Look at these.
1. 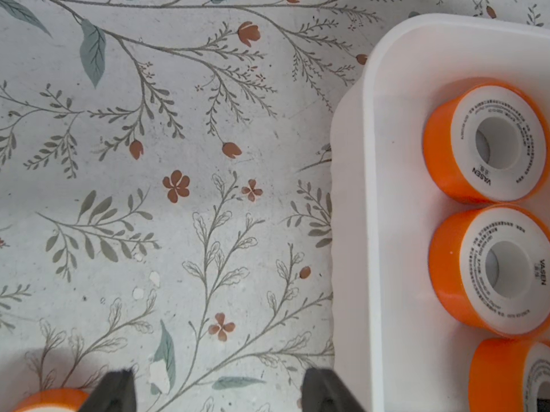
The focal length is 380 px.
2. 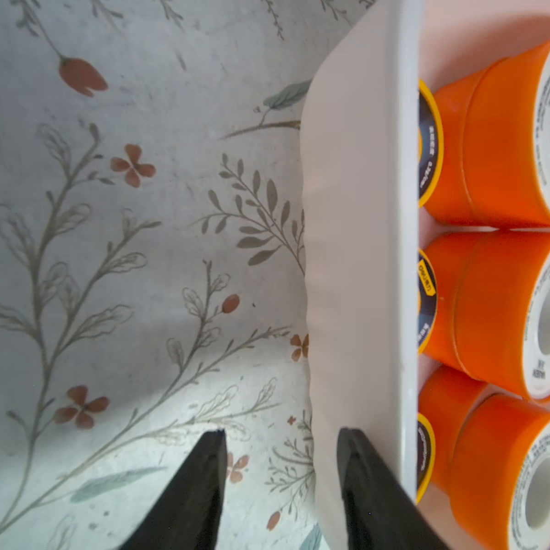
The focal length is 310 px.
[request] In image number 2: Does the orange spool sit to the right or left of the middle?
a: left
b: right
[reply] b
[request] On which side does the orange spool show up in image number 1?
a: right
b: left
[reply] a
